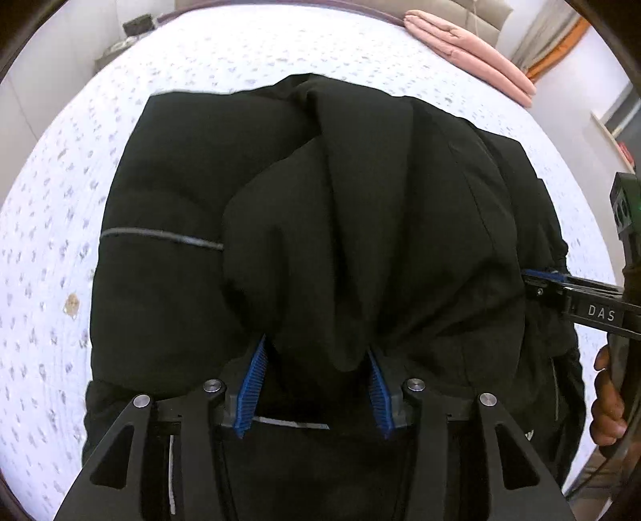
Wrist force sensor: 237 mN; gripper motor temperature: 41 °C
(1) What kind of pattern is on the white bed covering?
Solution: Small scattered grey-blue motifs
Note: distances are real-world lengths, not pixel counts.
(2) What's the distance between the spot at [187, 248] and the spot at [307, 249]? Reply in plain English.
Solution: ~2.6 in
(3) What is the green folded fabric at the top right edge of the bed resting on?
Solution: It's pink, not green, and rests on the bed.
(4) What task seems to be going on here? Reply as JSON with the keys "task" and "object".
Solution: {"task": "folding clothing on a bed", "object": "dark garment"}
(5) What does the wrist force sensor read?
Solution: The wrist force sensor reads 237 mN.
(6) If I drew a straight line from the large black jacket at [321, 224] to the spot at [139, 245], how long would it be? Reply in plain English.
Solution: Straight line: 3.9 in.
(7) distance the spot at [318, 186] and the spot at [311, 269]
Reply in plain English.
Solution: It comes to 1.5 in.
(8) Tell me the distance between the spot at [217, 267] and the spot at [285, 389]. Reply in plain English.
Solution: Around 2.8 in, point to point.
